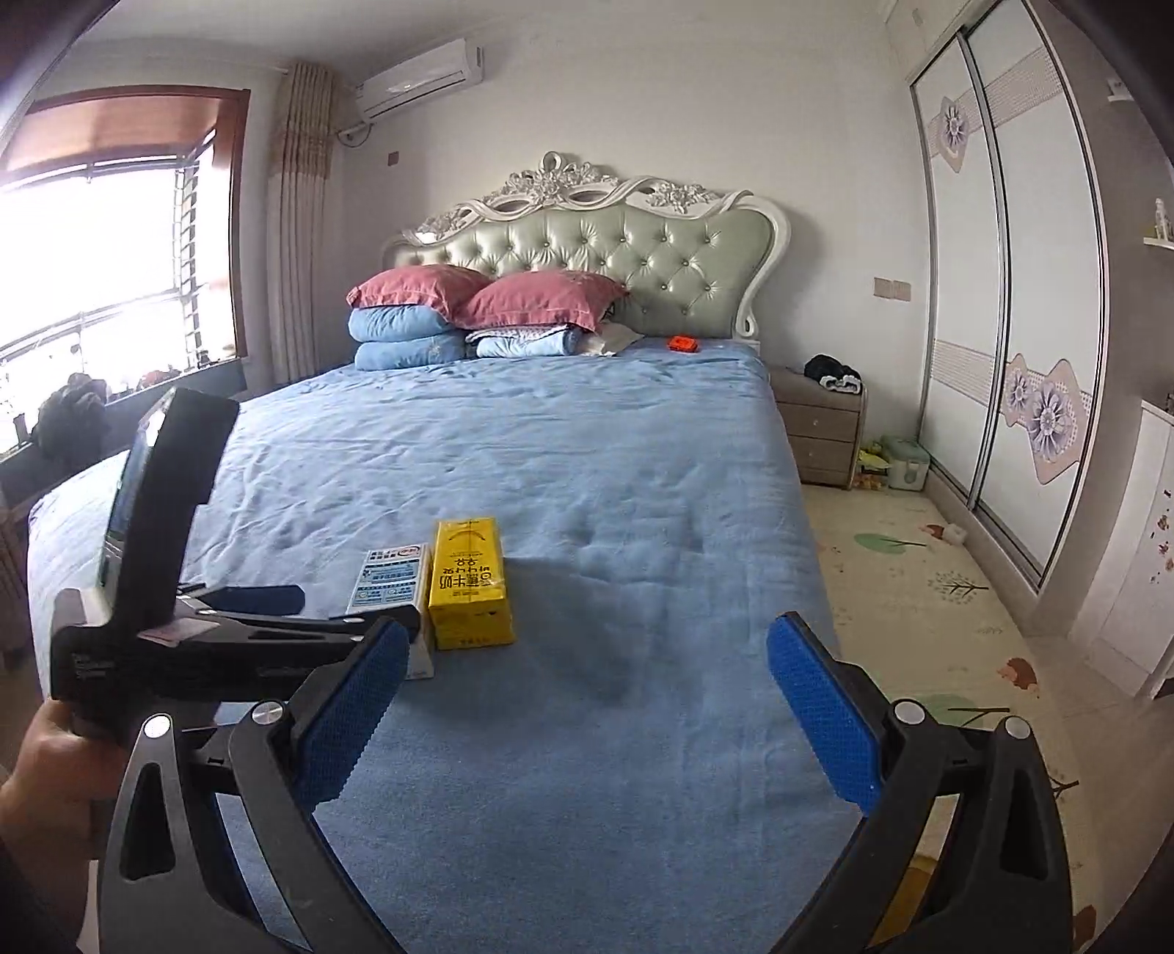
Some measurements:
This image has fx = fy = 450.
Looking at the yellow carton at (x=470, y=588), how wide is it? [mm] 51 mm
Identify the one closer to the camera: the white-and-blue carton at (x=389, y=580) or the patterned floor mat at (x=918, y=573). the white-and-blue carton
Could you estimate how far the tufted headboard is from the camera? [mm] 1841 mm
